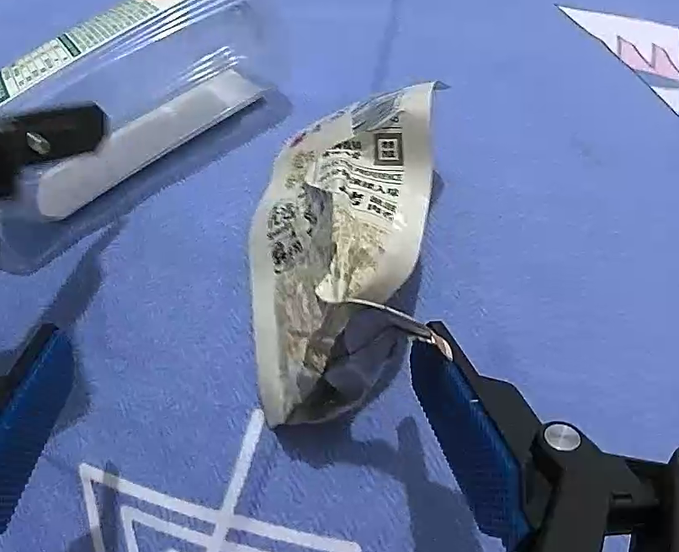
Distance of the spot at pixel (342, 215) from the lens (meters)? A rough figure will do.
0.14 metres
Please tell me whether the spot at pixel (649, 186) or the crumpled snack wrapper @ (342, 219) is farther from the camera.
the spot at pixel (649, 186)
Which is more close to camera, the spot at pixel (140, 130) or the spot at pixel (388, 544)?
the spot at pixel (388, 544)
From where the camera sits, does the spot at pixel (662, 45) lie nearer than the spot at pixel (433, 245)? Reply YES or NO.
NO
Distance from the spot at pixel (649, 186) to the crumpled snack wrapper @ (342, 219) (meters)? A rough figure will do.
0.14 metres
